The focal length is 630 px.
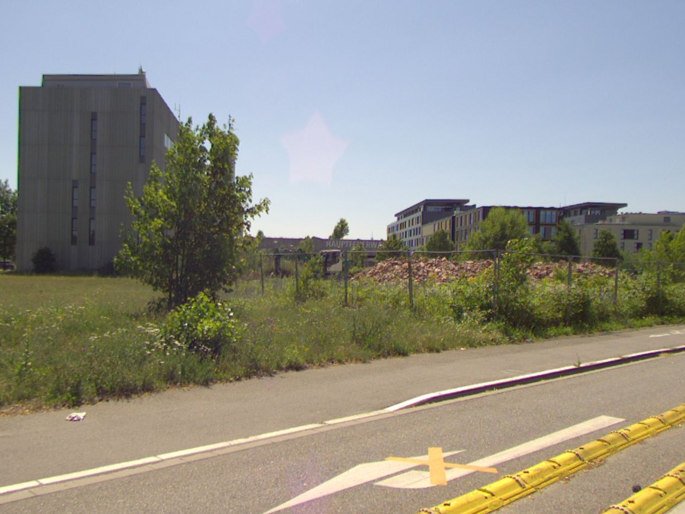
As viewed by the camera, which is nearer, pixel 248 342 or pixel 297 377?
pixel 297 377

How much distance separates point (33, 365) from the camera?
23.2 feet

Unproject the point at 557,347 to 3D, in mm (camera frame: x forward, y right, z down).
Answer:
(13212, 4267, 1757)

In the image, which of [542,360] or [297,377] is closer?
[297,377]

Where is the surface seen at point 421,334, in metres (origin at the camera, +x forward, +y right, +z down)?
(12.14, 1.46, 1.43)

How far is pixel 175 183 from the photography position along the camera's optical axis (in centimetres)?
1700

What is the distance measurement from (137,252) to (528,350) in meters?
9.40

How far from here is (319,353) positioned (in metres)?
9.91

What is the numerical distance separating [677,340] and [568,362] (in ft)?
21.2

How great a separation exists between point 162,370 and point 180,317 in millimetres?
1467

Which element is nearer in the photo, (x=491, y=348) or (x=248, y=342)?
(x=248, y=342)

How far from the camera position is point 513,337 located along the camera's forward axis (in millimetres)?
14064

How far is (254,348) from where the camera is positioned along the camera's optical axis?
29.1 feet

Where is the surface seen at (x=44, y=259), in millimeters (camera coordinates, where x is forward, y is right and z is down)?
(72145, -36095, 272)

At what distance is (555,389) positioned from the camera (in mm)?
8771

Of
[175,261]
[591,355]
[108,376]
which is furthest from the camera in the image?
[175,261]

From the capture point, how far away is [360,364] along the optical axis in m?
9.89

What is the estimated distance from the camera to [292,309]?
19.6 metres

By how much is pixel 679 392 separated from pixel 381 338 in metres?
4.43

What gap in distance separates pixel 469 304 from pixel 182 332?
853 centimetres

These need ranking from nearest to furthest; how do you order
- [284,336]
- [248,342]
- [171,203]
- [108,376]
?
[108,376] < [248,342] < [284,336] < [171,203]

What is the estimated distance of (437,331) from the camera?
42.8ft

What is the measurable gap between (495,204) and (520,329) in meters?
63.2
